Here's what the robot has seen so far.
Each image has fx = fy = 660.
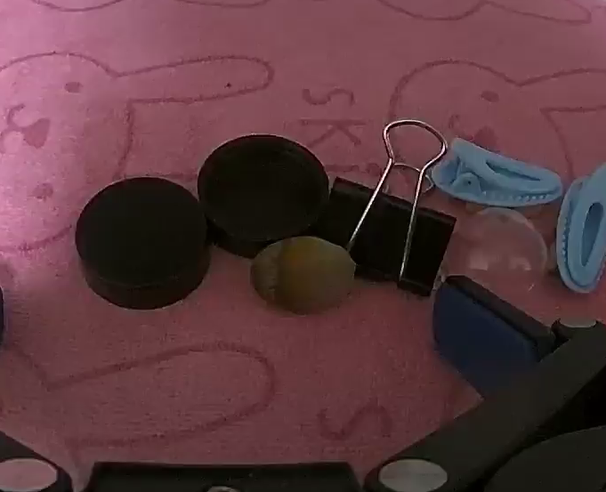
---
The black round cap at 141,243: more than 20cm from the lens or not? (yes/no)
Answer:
no
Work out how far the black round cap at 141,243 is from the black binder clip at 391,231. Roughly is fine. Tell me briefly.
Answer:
Roughly 6cm in a straight line.
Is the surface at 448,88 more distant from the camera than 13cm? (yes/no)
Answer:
yes
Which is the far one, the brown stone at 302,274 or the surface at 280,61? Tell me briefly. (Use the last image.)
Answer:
the surface at 280,61
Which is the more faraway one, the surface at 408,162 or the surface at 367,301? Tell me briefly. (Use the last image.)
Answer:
Looks like the surface at 408,162.
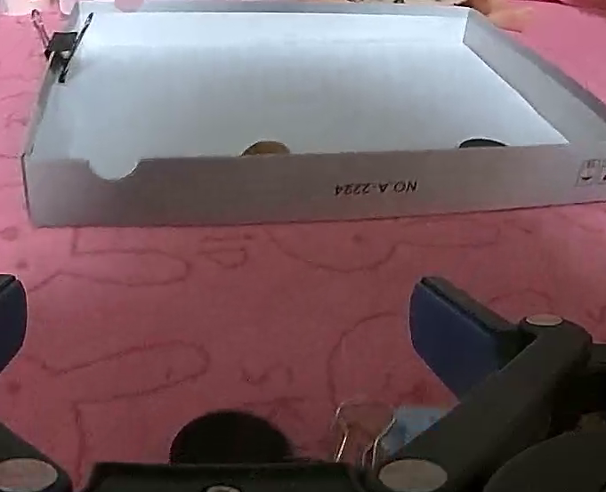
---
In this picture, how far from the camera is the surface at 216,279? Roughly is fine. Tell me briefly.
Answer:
The surface at 216,279 sits about 26cm away.
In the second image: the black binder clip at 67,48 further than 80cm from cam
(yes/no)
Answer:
no
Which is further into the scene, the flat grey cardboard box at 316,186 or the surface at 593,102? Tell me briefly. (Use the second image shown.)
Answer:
The surface at 593,102 is the farther one.
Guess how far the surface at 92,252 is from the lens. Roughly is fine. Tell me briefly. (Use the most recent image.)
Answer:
Depth: 26cm.
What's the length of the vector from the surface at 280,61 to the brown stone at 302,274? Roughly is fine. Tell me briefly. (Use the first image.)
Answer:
That's roughly 9cm.
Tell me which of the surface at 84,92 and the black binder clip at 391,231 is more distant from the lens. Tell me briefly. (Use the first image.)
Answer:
The surface at 84,92, it's more distant.
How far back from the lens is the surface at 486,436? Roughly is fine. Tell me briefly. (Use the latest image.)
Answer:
Its depth is about 7cm.
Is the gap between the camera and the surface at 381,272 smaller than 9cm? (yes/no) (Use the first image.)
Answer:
no
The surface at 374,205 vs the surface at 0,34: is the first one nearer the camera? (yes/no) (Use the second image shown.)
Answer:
yes
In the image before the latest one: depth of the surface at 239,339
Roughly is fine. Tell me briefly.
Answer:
It's roughly 16cm from the lens.
